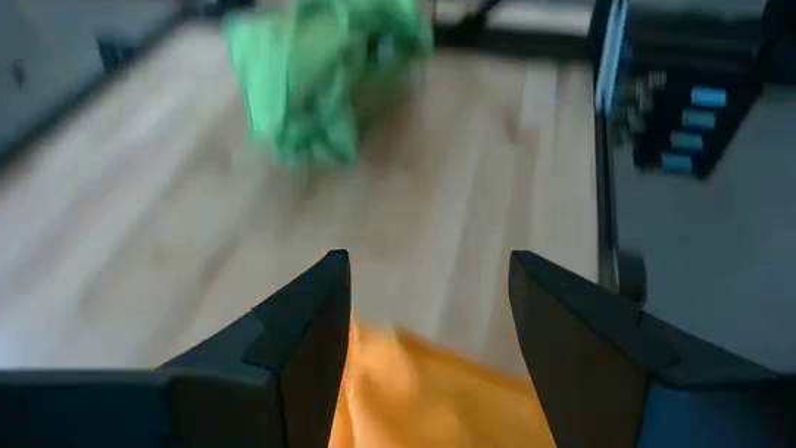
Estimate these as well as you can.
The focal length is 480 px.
How far is it from the fingertips to the orange towel at 421,398? Reply in plain English.
The gap is 16cm.

How far is it from the fingertips to the green towel at 320,52? Reply in plain English.
The gap is 43cm.

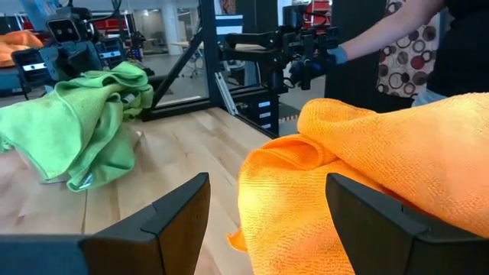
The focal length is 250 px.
How far is it from the fingertips to the green towel at 62,128? Reply in plain English.
The gap is 38cm.

How far is it from the fingertips to the orange towel at 411,151? Reply in plain English.
The gap is 10cm.

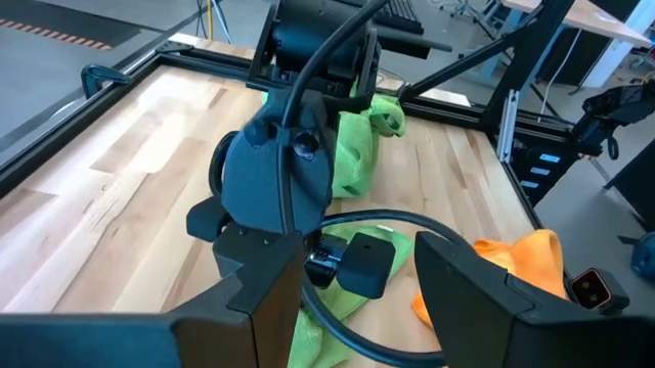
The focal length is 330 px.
How far is it from the fingertips to the orange towel at 530,260? Reply in plain English.
The gap is 41cm.

How far is it from the fingertips to the lime green microfiber towel at 319,352? Reply in plain English.
The gap is 24cm.

